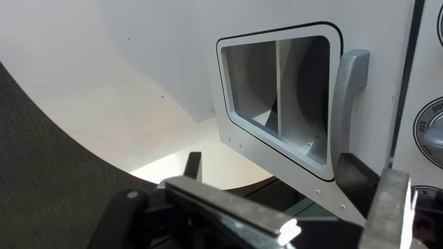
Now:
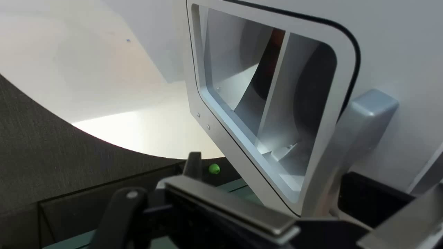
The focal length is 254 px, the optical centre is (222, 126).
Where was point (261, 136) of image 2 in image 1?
[282, 138]
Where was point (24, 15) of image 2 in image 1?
[91, 95]
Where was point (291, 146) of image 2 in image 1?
[310, 143]
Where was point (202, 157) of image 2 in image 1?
[241, 185]
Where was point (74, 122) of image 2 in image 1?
[131, 171]
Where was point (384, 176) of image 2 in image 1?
[365, 121]
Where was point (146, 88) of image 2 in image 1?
[181, 131]
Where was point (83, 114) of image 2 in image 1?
[137, 163]
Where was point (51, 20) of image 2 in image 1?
[108, 95]
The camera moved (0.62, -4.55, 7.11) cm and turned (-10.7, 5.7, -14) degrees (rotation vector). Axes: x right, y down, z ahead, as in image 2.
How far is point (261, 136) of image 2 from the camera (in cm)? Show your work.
Same point in image 1: (282, 138)
Lens distortion: small
With the camera's turn undone = (282, 138) rotated by (10.7, -5.7, 14) degrees = (257, 102)
Disparity in y = 102 - 136 = -34 px
Pixels from centre = 102 - 126 = -24 px
Depth = (focal length × move down - pixels from centre × move ahead) / disparity = (254 × (-4.55) - (-24) × 7.11) / (-34) = (-1155.7 - (-170.64)) / (-34) = -985.06 / (-34) = 29.0 cm
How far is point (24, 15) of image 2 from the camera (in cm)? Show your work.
Same point in image 1: (91, 95)
Lens distortion: small
With the camera's turn undone = (91, 95) rotated by (10.7, -5.7, 14) degrees = (68, 4)
Disparity in x = 68 - 24 = 44 px
Pixels from centre = 68 - 222 = -154 px
Depth = (focal length × move right - pixels from centre × move ahead) / disparity = (254 × 0.62 - (-154) × 7.11) / 44 = (157.48 - (-1094.94)) / 44 = 1252.42 / 44 = 28.5 cm
